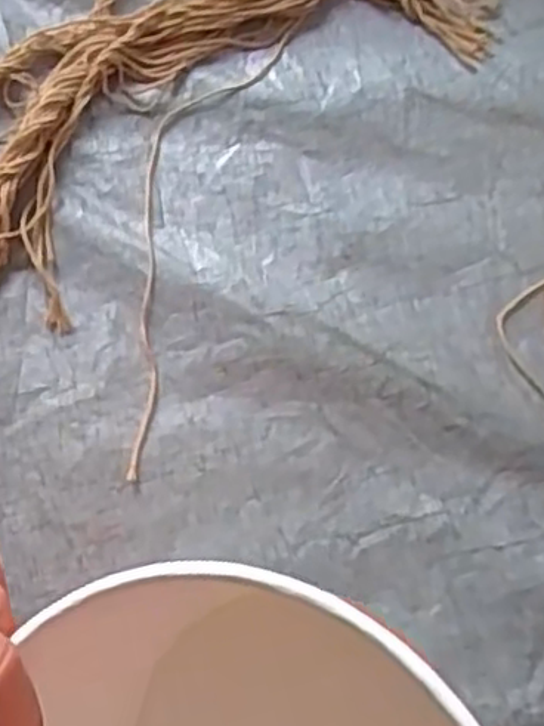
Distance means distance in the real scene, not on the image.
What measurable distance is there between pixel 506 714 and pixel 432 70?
0.304 meters

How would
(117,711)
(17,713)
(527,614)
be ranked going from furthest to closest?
(527,614), (117,711), (17,713)

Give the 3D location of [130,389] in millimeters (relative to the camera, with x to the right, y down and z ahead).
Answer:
(-65, 12, 413)

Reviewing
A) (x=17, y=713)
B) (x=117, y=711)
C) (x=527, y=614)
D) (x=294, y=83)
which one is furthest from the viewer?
(x=294, y=83)

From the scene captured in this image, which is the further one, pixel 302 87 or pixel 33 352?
pixel 302 87

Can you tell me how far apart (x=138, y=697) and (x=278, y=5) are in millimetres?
343

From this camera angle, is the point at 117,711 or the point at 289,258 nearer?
the point at 117,711

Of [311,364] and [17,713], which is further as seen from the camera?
[311,364]

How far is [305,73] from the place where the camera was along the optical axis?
46.6 cm

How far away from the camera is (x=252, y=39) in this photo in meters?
0.467

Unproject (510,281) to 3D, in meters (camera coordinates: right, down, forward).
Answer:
(0.115, -0.042, 0.455)

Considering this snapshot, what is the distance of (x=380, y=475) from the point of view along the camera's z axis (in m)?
0.422

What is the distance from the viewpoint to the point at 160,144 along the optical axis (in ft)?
1.462

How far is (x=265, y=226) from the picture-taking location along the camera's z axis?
442 mm

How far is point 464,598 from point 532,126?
23.6 cm

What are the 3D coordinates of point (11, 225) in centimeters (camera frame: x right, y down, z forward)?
(-12.4, -6.5, 41.1)

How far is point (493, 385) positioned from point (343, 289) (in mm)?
80

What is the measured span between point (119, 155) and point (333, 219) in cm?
11.2

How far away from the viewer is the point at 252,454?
0.414 metres

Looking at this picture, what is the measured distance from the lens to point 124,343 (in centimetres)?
41.7

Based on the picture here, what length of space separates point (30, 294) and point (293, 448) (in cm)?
14.1

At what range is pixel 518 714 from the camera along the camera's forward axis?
0.407 m

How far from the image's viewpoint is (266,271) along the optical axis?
1.426ft
